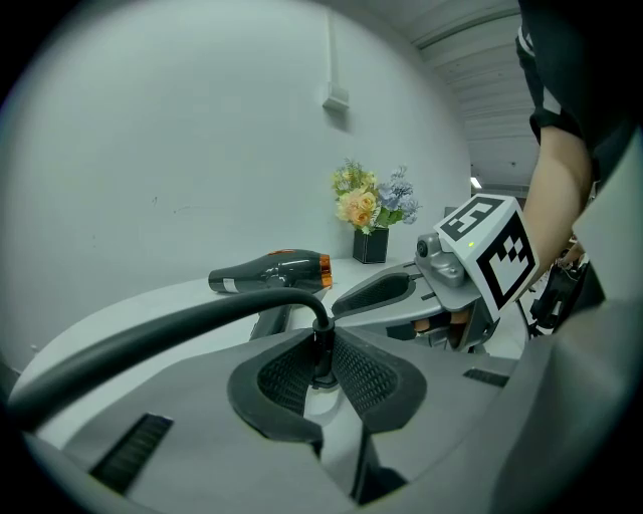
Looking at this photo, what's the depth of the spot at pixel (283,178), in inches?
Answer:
16.6in
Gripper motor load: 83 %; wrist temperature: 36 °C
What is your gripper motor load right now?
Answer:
83 %
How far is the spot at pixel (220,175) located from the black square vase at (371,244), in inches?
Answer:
19.8in
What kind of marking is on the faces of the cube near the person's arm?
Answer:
The white cube's faces carry black-and-white, blocky square patterns that look like fiducial markers.
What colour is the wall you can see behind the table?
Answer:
White or very pale grey
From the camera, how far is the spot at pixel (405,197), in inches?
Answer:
14.3in
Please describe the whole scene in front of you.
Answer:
A gripper with dark textured pads is in the foreground, with a black cable running to it, over a white table against a plain wall. A dark hair dryer with an orange end and a small dark vase of artificial-looking flowers are on the table. On the right, a person's arm reaches in beside another gripper-like device with a marker cube on it.
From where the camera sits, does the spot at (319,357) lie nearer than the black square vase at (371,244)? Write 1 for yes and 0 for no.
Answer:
1
